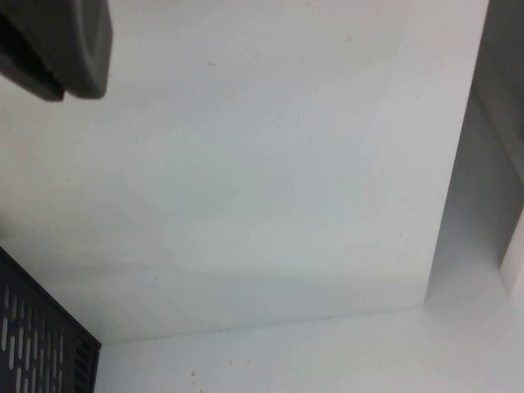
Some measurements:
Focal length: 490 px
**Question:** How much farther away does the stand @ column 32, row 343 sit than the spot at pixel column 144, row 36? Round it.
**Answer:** 10 inches behind.

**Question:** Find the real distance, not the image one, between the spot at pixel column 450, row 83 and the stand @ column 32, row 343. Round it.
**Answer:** Roughly 21 inches.

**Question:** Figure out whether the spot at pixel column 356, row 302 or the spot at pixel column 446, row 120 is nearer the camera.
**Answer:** That's the spot at pixel column 446, row 120.

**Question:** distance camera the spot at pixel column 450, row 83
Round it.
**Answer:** Roughly 15 inches from the viewpoint.

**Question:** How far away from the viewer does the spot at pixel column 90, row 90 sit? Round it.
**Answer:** It's 4 inches away.

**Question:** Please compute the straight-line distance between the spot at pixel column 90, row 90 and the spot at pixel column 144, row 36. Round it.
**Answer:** About 9 inches apart.

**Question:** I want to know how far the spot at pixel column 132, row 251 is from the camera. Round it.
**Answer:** The depth is 21 inches.

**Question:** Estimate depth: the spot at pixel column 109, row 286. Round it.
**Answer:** Roughly 24 inches.

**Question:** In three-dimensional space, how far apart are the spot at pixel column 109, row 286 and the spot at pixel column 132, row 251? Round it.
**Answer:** Approximately 4 inches.

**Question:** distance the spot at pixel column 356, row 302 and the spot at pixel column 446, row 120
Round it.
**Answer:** Approximately 14 inches.

